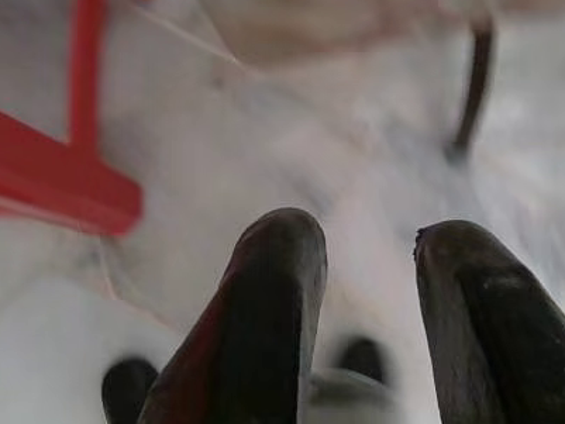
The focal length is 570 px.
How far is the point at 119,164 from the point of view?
0.677 metres

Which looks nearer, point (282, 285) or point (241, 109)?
point (282, 285)

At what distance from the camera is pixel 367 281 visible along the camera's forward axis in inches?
25.14

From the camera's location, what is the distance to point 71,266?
0.675 meters

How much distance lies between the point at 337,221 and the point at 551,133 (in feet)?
0.873

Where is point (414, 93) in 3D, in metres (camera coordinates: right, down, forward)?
(0.150, -0.137, 0.639)

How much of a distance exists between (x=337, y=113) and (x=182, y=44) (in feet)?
0.653

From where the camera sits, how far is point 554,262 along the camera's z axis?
2.010 feet

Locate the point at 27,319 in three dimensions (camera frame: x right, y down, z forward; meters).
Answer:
(-0.288, 0.120, 0.677)

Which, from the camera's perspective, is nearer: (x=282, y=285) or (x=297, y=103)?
(x=282, y=285)

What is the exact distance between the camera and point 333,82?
65.3 cm

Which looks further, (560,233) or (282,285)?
(560,233)

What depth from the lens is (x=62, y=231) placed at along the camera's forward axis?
0.679 metres

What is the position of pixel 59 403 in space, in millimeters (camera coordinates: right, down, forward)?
(-248, 213, 666)

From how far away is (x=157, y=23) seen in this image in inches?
26.86

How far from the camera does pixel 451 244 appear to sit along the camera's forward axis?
8.4 centimetres

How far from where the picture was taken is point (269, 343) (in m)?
0.063

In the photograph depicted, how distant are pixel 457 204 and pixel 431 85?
0.462 ft

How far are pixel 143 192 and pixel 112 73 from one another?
0.147 m

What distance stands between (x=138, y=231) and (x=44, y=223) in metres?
0.107

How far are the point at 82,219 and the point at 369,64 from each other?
0.356 m
